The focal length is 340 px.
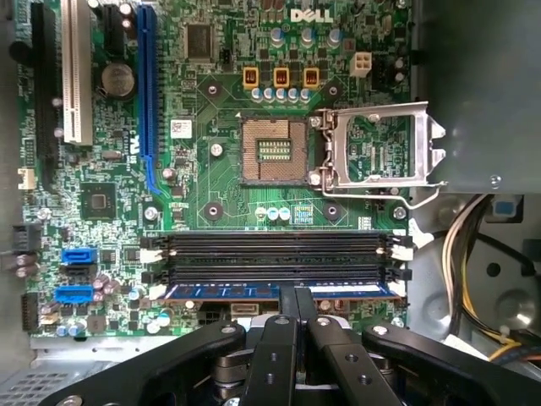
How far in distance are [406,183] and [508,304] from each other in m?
0.127

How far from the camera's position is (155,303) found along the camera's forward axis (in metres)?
0.213

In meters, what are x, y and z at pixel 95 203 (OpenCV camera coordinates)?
(-0.110, -0.002, 0.209)

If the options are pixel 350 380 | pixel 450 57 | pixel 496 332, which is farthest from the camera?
pixel 496 332

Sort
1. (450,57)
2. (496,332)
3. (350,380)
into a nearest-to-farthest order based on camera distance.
(350,380)
(450,57)
(496,332)

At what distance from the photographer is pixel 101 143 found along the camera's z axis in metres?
0.208

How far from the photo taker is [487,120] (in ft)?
0.501

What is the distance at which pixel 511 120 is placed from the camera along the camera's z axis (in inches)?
5.41

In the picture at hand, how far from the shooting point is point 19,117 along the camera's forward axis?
0.204 meters

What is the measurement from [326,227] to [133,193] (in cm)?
12.4

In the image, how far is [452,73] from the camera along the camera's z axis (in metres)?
0.181

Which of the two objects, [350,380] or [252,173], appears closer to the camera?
[350,380]

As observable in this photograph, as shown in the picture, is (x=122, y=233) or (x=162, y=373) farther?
(x=122, y=233)

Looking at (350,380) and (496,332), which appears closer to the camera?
(350,380)

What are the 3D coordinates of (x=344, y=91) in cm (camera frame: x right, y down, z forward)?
(4.6, -7.3, 21.0)

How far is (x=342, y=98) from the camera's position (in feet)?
0.688

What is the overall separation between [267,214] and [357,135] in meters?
0.076

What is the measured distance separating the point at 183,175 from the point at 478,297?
21.6cm

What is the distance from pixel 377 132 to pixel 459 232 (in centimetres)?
8.3

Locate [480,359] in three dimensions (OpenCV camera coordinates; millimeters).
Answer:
(57, 42, 90)

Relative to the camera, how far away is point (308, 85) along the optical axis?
203 millimetres

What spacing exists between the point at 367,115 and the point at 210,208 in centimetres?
11.2

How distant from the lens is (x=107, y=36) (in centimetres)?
19.7
